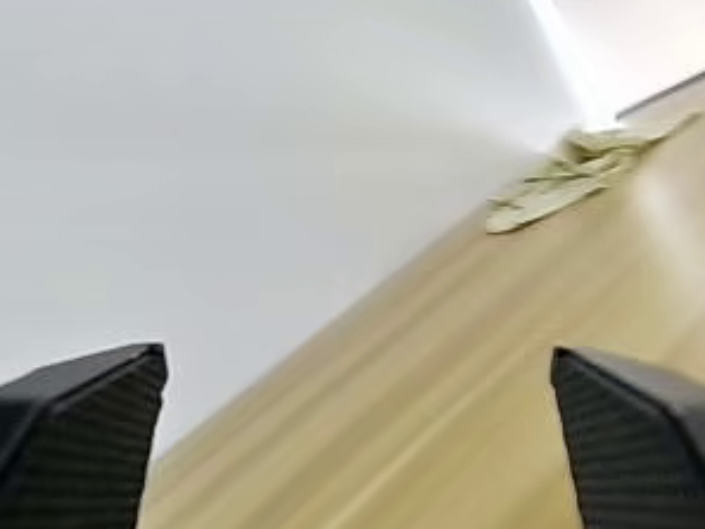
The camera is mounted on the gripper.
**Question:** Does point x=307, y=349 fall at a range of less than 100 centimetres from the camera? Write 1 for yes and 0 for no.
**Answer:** 1

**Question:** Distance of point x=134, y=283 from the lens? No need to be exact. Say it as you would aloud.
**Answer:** sixty-nine centimetres

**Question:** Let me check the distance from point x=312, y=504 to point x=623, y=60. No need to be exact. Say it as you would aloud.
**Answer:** seventy-six centimetres

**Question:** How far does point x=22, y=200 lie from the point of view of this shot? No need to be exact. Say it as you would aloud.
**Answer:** sixty-five centimetres

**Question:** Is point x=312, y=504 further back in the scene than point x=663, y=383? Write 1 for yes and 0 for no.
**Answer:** 1

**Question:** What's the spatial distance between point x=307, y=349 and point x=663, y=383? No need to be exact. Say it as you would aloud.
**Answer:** seventy centimetres

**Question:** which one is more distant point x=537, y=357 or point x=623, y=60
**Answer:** point x=623, y=60

